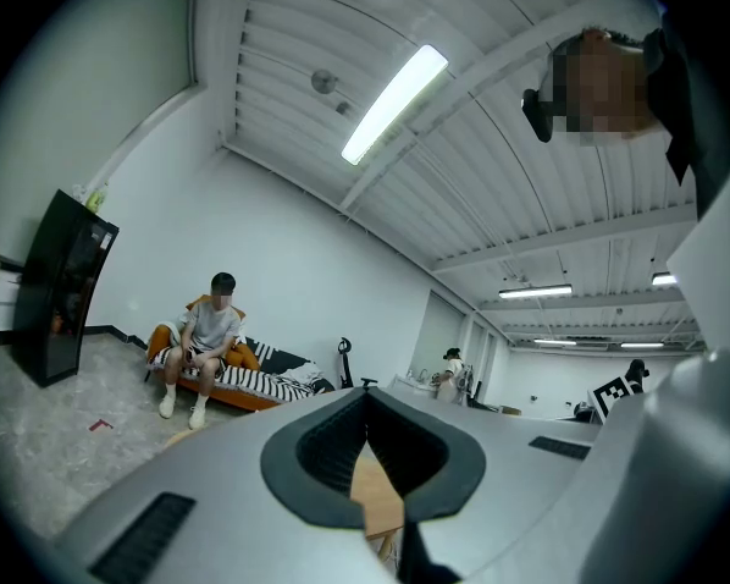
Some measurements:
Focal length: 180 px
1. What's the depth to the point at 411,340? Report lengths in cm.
Roughly 306.9 centimetres.
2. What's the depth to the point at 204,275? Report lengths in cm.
Roughly 169.2 centimetres.
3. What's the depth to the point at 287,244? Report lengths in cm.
Roughly 221.6 centimetres.
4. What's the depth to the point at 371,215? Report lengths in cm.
Roughly 269.2 centimetres.
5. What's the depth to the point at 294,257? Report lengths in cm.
Roughly 224.9 centimetres.
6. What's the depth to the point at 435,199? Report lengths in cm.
Roughly 203.9 centimetres.
